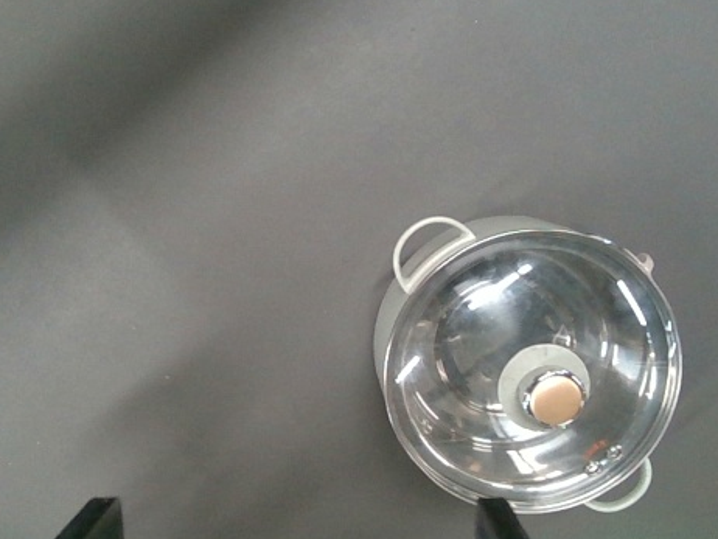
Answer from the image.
Where in the image do you see a pot, and how far from the camera (in cm)? If something is missing from the image, reply "unknown".
Answer: (533, 382), 43.9cm
Measure the straight-line distance from the spot at (415, 252) to the spot at (58, 132). Answer in cm.
Answer: 37.2cm
how far is the spot at (499, 11) from the spot at (386, 320) in real life
Answer in cm.
Answer: 31.3cm
